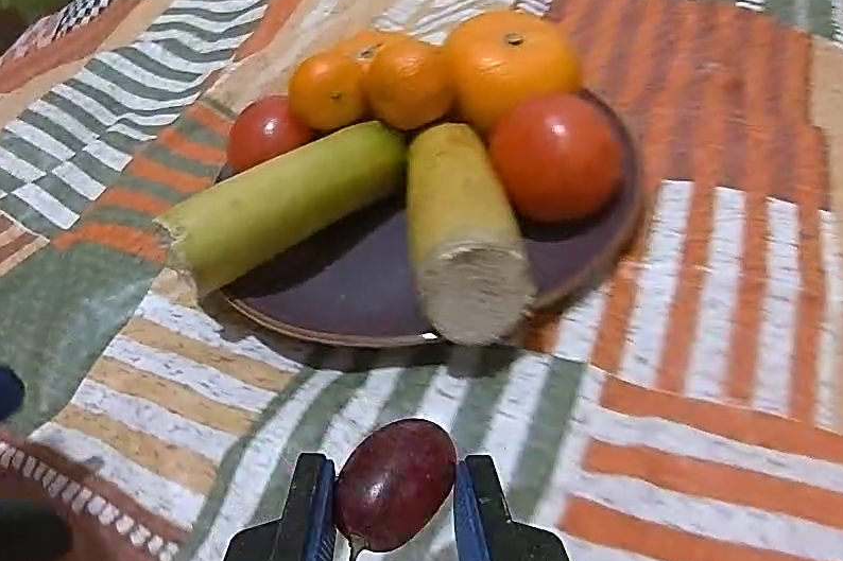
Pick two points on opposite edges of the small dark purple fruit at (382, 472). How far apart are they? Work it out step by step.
Actual size ~ 1.9 cm
Endpoints: (356, 446), (430, 521)
Apparent size = sqrt((430 - 356)**2 + (521 - 446)**2) = 105 px
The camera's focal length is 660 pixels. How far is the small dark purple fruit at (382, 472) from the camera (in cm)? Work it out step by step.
Distance from the camera = focal length * actual size / apparent size = 660 * 1.9 / 105 = 11.9 cm
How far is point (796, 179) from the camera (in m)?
0.24
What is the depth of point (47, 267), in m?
0.32
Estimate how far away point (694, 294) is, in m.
0.22
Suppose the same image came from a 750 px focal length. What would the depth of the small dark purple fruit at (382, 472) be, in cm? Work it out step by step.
Distance from the camera = focal length * actual size / apparent size = 750 * 1.9 / 105 = 13.6 cm
